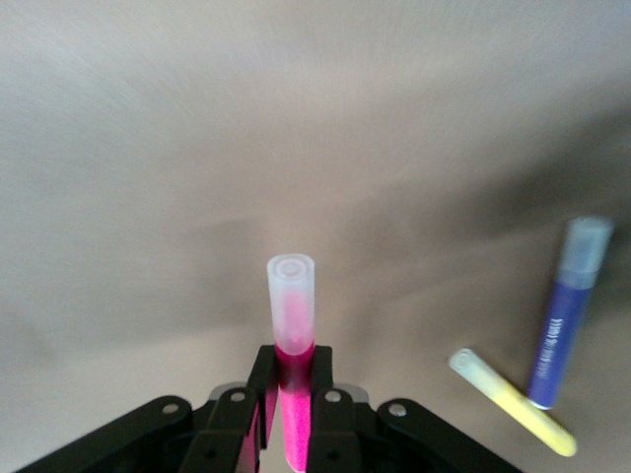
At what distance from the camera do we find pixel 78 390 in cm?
24.0

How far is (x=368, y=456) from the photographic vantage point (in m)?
0.109

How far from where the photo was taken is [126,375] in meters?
0.235

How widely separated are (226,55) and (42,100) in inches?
3.14

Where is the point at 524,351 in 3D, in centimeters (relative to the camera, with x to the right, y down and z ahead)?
(12.7, 6.8, 23.4)

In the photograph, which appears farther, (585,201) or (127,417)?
(585,201)

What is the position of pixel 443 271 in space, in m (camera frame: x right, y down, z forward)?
(0.067, 0.016, 0.204)

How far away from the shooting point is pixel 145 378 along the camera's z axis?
23.7cm

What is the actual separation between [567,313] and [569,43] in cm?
13.4

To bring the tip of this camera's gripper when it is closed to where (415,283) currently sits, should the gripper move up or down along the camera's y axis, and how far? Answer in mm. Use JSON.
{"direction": "up", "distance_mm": 39}

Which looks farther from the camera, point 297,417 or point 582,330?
point 582,330

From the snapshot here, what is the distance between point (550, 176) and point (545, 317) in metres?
0.085

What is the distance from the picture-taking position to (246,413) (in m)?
0.111

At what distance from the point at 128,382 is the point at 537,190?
0.847 feet

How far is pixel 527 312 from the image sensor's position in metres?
0.219

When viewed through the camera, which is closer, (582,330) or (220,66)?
(220,66)

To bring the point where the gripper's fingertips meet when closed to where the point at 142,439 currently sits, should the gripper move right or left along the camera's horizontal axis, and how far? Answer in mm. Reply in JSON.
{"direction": "left", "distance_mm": 35}

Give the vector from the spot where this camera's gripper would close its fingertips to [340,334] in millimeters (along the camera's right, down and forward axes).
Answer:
(23, -7, 59)

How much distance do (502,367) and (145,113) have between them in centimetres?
24.6

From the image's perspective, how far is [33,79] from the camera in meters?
0.154

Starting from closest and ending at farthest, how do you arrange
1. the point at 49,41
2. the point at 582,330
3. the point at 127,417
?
the point at 127,417
the point at 49,41
the point at 582,330

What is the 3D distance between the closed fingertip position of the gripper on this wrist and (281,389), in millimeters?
8

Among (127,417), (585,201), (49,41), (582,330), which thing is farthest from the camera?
(582,330)

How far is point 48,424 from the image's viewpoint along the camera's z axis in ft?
0.835

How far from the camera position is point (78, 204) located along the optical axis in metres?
0.181

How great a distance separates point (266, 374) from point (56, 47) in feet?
0.493

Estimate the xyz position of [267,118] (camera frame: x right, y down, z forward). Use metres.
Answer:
(-0.022, -0.053, 0.164)
